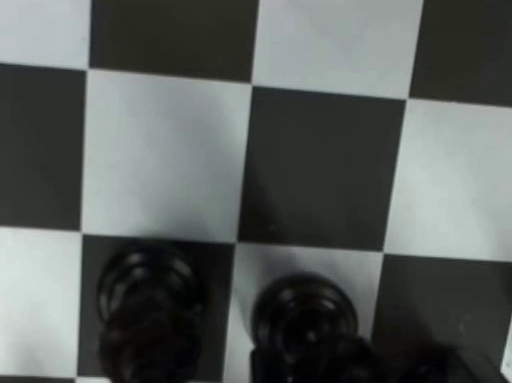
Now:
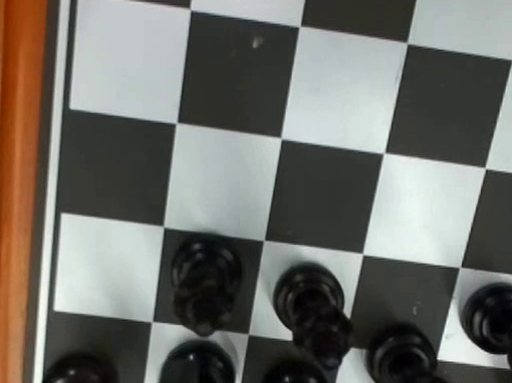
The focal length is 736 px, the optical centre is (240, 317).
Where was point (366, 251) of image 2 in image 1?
[388, 247]
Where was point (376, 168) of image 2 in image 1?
[397, 122]
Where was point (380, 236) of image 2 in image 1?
[407, 223]
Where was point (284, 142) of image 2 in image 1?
[256, 90]
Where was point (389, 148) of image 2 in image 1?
[413, 91]
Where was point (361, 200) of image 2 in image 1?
[377, 170]
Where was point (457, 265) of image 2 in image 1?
out of view
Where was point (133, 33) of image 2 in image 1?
out of view
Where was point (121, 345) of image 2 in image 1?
out of view
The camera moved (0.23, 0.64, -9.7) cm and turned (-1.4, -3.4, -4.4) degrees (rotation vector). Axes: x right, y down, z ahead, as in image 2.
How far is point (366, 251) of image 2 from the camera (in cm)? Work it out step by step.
Match in image 1: (388, 247)
Lens distortion: small
Without the rotation = (388, 247) rotated by (1.4, 3.4, 4.4) degrees = (440, 241)
Disparity in x = 440 − 366 = 74 px
Pixels from centre = 440 − 240 = 200 px
Depth = (focal length × move right − pixels from centre × move ahead) ÷ disparity = (736 × 0.23 − 200 × (-9.7)) ÷ 74 = (169.28 − (-1940)) ÷ 74 = 2109.28 ÷ 74 = 28.5 cm
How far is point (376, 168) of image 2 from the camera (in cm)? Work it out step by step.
Match in image 1: (397, 122)
Lens distortion: small
Without the rotation = (397, 122) rotated by (1.4, 3.4, 4.4) degrees = (460, 114)
Disparity in x = 460 − 376 = 84 px
Pixels from centre = 460 − 240 = 220 px
Depth = (focal length × move right − pixels from centre × move ahead) ÷ disparity = (736 × 0.23 − 220 × (-9.7)) ÷ 84 = (169.28 − (-2134)) ÷ 84 = 2303.28 ÷ 84 = 27.4 cm
